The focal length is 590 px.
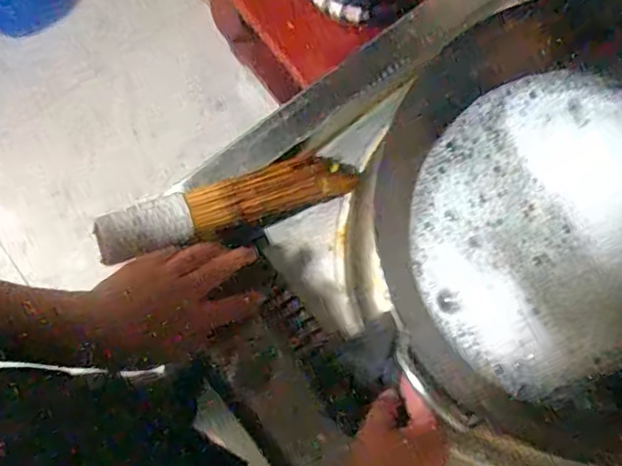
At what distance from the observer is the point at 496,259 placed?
21.89 inches

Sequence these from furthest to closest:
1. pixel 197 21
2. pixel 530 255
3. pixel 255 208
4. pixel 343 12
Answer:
pixel 197 21
pixel 343 12
pixel 255 208
pixel 530 255

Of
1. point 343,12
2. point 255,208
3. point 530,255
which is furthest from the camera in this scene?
point 343,12

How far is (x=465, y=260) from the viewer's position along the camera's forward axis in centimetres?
55.3

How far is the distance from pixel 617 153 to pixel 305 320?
13.82 inches

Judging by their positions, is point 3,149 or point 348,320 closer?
point 348,320

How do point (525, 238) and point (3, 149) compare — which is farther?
point (3, 149)

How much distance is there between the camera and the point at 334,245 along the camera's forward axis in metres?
0.707

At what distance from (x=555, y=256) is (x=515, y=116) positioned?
0.480 feet

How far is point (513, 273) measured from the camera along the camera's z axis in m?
0.553

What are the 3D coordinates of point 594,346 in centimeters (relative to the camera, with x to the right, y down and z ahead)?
(25.7, 10.4, 52.8)

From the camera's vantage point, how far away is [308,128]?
663mm

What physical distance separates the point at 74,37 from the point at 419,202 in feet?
4.684

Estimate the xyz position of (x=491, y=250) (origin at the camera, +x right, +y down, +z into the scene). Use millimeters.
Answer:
(173, 17, 559)

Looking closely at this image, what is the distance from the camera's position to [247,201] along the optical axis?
62.3 centimetres

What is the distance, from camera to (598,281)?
54.8 centimetres

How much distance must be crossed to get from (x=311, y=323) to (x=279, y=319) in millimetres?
31

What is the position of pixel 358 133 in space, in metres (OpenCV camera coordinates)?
(0.060, -0.126, 0.739)

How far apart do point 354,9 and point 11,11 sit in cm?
113.2

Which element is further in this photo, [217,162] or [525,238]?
[217,162]

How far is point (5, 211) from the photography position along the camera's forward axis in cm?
165.2

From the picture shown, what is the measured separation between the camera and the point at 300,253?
708 mm

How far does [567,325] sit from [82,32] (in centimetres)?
156.1
